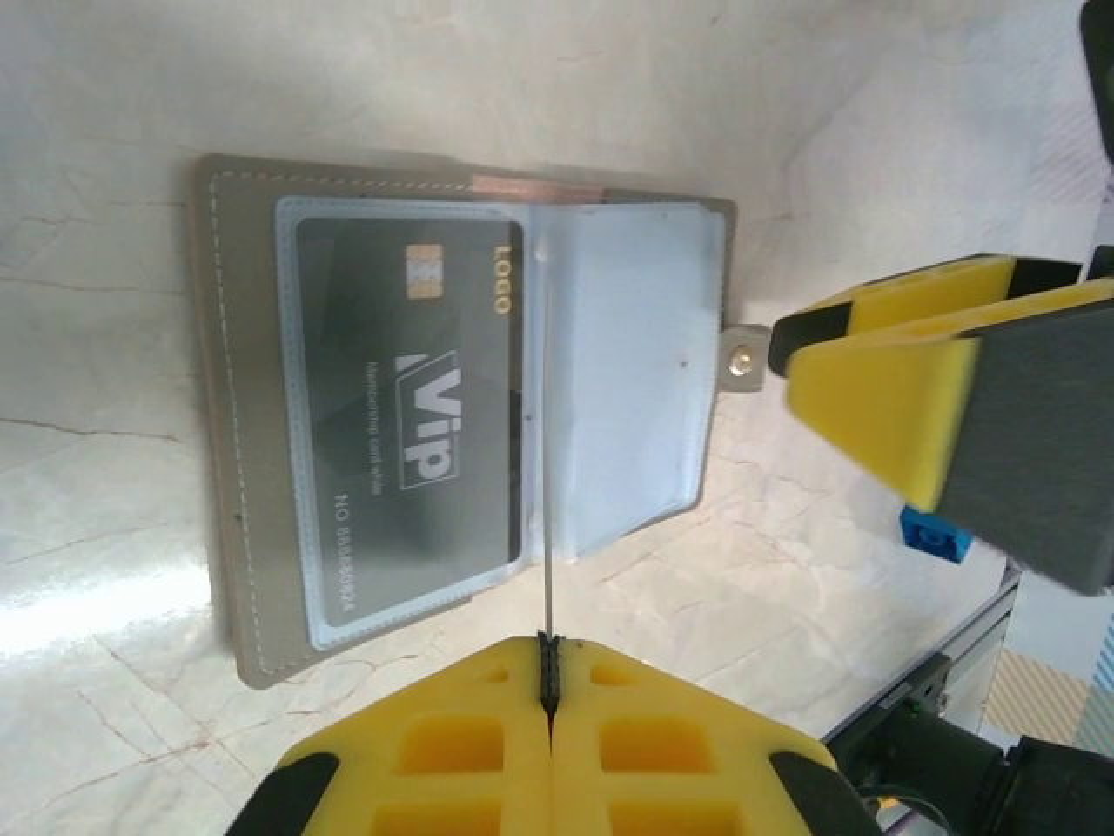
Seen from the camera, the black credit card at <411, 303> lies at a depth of 5.6 inches.
